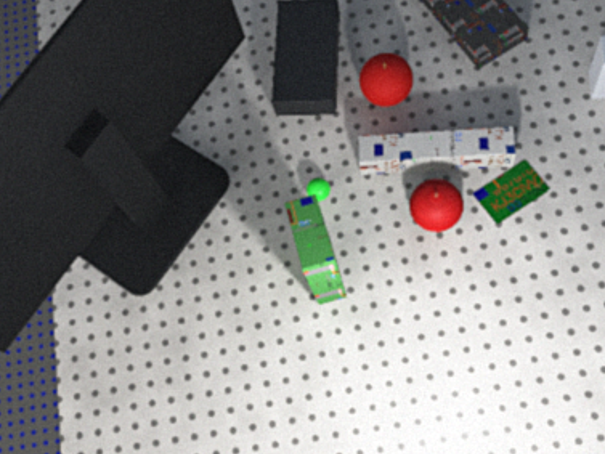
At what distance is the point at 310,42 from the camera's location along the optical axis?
1.28 metres

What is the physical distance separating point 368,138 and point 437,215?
5.74 inches

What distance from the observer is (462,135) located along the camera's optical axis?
120.7cm

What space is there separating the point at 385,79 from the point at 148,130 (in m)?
0.33

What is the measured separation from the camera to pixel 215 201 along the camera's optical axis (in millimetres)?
1261

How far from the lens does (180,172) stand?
1.28 metres

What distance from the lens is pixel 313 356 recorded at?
118.4cm

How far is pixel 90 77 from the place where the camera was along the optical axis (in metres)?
0.98

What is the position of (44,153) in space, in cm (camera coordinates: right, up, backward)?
(-28.7, 8.2, -98.5)

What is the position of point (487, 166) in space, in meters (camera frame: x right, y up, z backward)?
(0.245, 0.082, -1.229)

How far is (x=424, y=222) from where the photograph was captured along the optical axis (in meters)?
1.17

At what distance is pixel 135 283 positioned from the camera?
4.058 ft

